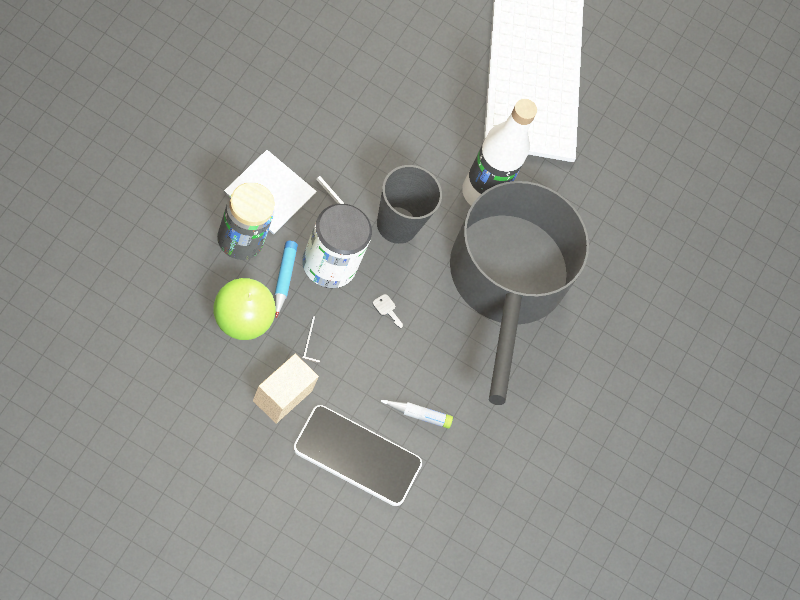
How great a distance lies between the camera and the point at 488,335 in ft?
10.40

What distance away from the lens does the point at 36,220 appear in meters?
3.10

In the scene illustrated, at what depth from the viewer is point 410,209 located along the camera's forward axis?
10.545 feet

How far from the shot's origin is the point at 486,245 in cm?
322.2

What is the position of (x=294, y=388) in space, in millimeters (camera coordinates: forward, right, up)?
(3021, -134, -113)

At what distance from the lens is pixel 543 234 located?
3248mm

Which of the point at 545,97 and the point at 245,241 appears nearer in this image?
the point at 245,241

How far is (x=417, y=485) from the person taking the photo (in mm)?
3056

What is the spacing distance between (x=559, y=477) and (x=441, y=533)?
0.18 meters

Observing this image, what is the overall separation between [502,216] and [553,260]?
92mm

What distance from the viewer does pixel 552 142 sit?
329.9 centimetres

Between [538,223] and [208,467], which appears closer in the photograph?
[208,467]

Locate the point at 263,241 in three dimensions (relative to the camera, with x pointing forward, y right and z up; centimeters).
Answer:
(311.7, -17.9, 7.7)

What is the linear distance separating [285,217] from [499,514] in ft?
1.61

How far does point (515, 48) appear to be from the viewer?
335.2cm

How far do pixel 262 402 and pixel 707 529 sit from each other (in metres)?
0.61

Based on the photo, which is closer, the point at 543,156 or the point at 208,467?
the point at 208,467

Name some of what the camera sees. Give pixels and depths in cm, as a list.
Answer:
- pot [517,261]: 322.2 cm
- box [285,388]: 301.9 cm
